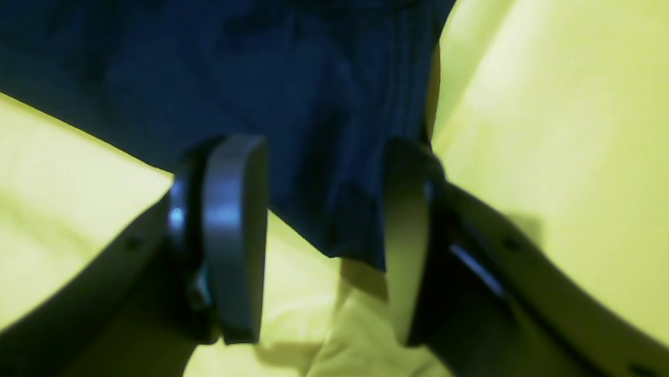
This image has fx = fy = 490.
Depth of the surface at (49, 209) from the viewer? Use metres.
0.251 metres
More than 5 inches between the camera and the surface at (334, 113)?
yes
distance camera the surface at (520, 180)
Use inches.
9.3 inches
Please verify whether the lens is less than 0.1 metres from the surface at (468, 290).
yes
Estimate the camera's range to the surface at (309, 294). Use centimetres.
24.6 centimetres
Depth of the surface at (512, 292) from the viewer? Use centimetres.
7.0 centimetres
